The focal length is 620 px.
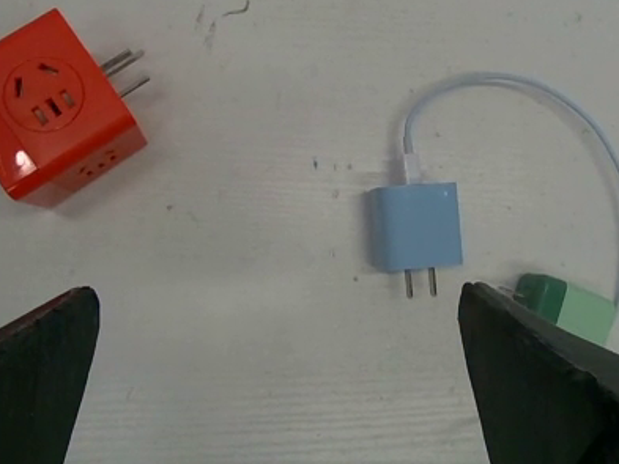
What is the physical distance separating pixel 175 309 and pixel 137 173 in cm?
7.0

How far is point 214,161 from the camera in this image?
31.1 centimetres

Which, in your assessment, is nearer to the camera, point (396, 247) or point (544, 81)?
point (396, 247)

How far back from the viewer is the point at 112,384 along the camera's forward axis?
0.987 feet

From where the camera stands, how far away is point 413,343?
0.325 metres

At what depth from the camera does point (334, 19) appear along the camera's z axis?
0.323 meters

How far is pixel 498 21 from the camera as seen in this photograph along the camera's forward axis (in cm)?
33.9

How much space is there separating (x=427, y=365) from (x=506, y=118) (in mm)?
142

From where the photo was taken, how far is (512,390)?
4.47 inches

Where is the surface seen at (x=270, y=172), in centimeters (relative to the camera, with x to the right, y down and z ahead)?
(-2.0, -3.1, 31.6)

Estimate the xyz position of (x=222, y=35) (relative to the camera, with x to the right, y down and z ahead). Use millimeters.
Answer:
(-45, -102, 313)

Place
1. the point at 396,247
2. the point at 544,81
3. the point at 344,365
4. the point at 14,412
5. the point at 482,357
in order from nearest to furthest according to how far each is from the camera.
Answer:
the point at 14,412, the point at 482,357, the point at 396,247, the point at 344,365, the point at 544,81

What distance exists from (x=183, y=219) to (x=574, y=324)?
0.669 feet

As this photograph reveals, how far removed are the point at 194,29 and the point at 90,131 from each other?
3.78 inches

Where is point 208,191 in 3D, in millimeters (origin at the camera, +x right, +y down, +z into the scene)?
(-51, -21, 310)

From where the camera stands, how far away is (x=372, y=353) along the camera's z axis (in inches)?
12.67

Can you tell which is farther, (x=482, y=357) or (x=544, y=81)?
(x=544, y=81)

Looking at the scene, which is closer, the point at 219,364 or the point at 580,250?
the point at 219,364

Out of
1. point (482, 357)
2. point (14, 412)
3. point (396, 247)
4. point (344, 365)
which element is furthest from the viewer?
point (344, 365)

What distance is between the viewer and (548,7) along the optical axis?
0.344 metres

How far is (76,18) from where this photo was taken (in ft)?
0.990

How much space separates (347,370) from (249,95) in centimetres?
15.0
